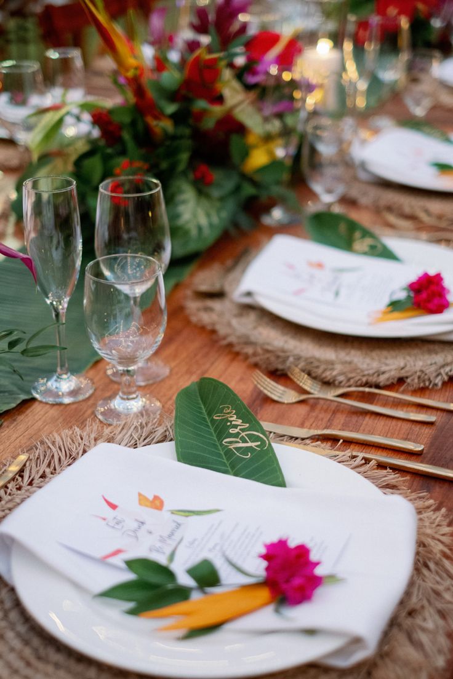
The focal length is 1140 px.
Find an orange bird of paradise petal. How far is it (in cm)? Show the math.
Location: (215, 607)
Edges: (141, 616), (276, 595)
Apparent span = √((276 - 141)² + (616 - 595)²) = 137 px
Actual span ≈ 9.6 cm
Depth = focal length · actual span / apparent span = 1140 · 9.6 / 137 = 79.9 cm
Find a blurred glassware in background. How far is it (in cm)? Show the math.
Location: (137, 236)
Edges: (129, 177), (148, 383)
Apparent span = √((148 - 129)² + (383 - 177)²) = 207 px
Actual span ≈ 20.7 cm
Depth = focal length · actual span / apparent span = 1140 · 20.7 / 207 = 114.0 cm
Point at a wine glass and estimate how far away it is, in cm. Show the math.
Location: (56, 270)
Edges: (50, 176), (64, 403)
Apparent span = √((64 - 50)² + (403 - 176)²) = 227 px
Actual span ≈ 20.9 cm
Depth = focal length · actual span / apparent span = 1140 · 20.9 / 227 = 105.0 cm
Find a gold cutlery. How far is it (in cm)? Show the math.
Location: (296, 397)
Edges: (255, 384), (434, 420)
Apparent span = √((434 - 255)² + (420 - 384)²) = 183 px
Actual span ≈ 17.5 cm
Depth = focal length · actual span / apparent span = 1140 · 17.5 / 183 = 109.0 cm
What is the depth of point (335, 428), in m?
1.040
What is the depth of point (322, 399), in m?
1.091
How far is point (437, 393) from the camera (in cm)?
110.5
